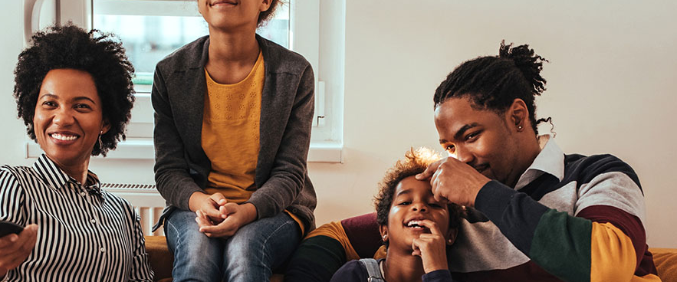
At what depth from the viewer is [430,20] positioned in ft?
7.66

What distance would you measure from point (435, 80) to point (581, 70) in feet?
1.73

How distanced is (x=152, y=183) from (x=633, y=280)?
1.65 meters

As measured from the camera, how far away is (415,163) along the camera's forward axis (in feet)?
5.88

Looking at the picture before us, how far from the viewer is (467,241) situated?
1.62 metres

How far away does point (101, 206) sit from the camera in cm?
155

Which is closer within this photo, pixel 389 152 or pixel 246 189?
pixel 246 189

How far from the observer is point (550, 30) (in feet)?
7.69

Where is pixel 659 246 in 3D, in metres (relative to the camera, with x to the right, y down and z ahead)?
(1.19, 0.39, 2.44)

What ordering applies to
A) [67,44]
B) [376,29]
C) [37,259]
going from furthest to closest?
[376,29] → [67,44] → [37,259]

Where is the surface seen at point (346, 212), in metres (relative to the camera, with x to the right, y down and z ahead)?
(0.03, 0.27, 2.38)

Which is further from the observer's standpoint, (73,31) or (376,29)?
(376,29)

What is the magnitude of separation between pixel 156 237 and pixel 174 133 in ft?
1.19

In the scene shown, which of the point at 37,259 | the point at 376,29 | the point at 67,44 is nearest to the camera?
the point at 37,259

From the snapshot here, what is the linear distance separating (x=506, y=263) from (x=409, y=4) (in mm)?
1143

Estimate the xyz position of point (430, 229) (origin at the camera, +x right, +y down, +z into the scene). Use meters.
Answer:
(0.23, 0.22, 1.59)

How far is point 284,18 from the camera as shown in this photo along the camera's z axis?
2520mm

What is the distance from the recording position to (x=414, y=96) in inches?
92.6

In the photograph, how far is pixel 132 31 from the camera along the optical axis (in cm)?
252

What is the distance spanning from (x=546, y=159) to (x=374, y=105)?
98 cm

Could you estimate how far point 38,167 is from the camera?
1440 mm

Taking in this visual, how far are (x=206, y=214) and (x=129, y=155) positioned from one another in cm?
91

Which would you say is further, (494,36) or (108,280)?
(494,36)
